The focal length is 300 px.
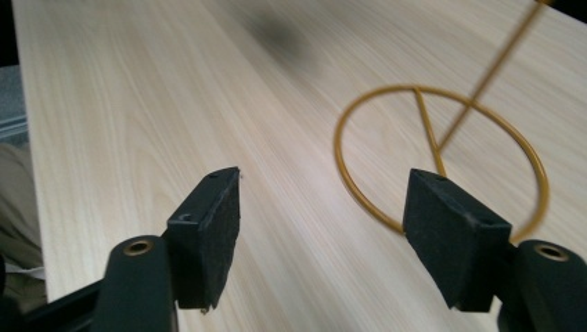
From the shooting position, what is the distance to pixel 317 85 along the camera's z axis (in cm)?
27.8

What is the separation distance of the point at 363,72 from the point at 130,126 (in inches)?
8.40

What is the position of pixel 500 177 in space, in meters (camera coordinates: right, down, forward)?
(0.158, 0.008, 0.227)

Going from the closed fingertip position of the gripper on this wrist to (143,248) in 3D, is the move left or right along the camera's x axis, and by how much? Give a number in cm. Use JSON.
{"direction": "left", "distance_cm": 4.2}

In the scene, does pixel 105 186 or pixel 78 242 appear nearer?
pixel 78 242

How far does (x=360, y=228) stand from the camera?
7.75 inches

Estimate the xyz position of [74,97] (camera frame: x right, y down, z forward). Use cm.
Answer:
(-18.5, -5.9, 25.2)

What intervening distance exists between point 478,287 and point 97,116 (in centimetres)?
27.2

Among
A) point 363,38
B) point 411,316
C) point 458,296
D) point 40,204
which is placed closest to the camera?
point 458,296

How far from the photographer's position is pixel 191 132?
0.775 feet

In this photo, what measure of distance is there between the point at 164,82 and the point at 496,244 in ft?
0.902

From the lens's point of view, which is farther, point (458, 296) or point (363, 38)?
point (363, 38)

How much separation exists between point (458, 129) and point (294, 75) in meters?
0.153

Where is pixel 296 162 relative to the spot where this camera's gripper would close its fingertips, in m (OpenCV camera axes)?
(-0.006, -0.011, 0.113)

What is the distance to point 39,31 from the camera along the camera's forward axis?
30.5 centimetres

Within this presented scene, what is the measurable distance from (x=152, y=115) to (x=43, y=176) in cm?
8.5

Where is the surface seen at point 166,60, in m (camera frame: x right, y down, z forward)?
(-0.121, -0.103, 0.288)

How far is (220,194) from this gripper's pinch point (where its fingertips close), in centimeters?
4.2

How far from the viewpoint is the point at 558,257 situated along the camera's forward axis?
2.43 inches

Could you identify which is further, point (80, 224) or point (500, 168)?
point (500, 168)

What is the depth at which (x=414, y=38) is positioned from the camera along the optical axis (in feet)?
1.094

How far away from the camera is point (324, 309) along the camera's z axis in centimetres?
16.7

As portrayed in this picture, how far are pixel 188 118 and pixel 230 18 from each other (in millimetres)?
159

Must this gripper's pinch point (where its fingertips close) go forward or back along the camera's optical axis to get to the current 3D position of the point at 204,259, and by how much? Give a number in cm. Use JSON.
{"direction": "back", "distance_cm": 4.3}

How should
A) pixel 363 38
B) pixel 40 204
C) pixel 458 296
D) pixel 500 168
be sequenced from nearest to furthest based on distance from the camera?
pixel 458 296, pixel 40 204, pixel 500 168, pixel 363 38

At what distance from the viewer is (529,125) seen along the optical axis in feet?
0.861

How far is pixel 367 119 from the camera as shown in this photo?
0.836ft
